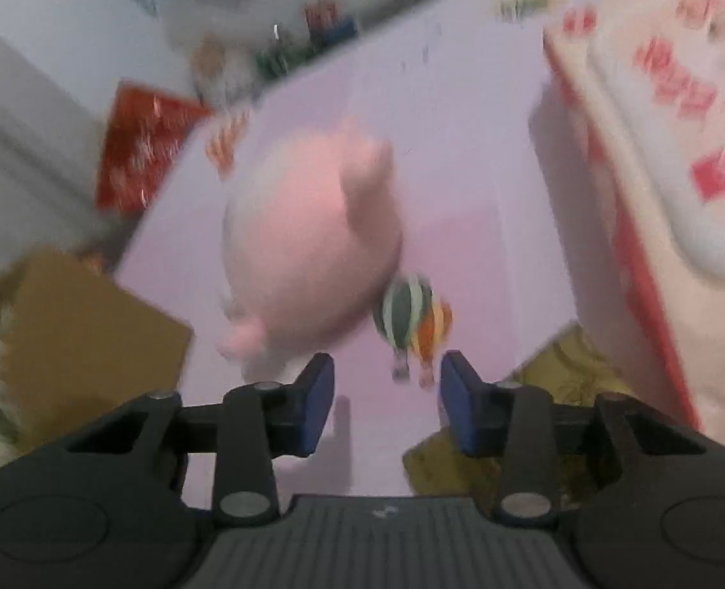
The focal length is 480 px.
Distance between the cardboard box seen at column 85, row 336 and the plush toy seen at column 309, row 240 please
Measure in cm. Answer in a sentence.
The cardboard box seen at column 85, row 336 and the plush toy seen at column 309, row 240 are 15.0cm apart.
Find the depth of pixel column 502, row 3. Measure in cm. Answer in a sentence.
From where the picture was taken, pixel column 502, row 3 is about 25.4cm away.
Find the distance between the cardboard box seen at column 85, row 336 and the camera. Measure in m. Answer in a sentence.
From where the picture was taken, the cardboard box seen at column 85, row 336 is about 0.230m away.
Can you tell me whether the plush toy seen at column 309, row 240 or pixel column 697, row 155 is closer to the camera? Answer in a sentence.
From the camera's viewpoint, the closer of the plush toy seen at column 309, row 240 and pixel column 697, row 155 is pixel column 697, row 155.
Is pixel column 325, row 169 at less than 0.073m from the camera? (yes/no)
no
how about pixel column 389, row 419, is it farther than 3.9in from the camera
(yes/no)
yes
